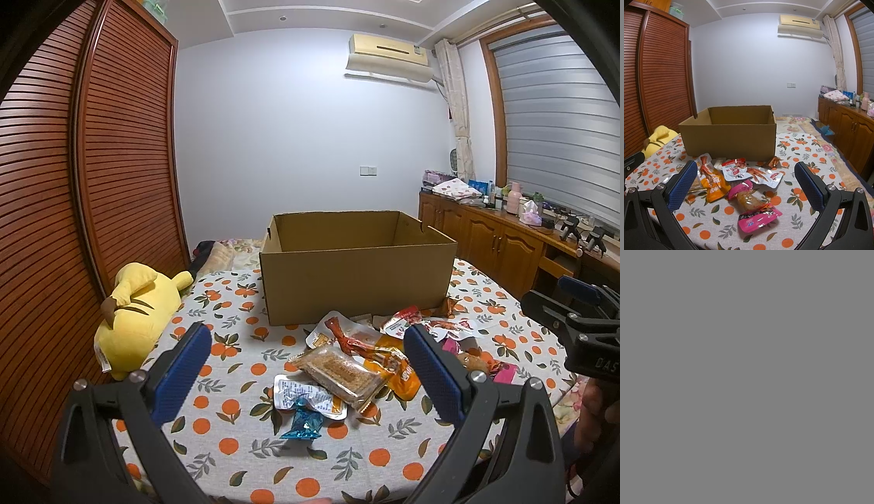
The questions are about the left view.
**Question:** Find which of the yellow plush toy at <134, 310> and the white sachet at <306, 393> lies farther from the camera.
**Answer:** yellow plush toy

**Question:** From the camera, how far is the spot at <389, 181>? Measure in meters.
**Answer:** 2.227

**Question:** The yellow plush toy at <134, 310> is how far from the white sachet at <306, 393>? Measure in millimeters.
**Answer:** 496

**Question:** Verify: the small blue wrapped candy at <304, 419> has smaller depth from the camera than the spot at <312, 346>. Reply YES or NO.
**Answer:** YES.

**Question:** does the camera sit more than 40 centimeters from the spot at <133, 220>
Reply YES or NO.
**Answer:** YES.

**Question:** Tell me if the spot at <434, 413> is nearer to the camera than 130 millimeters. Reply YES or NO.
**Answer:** NO.

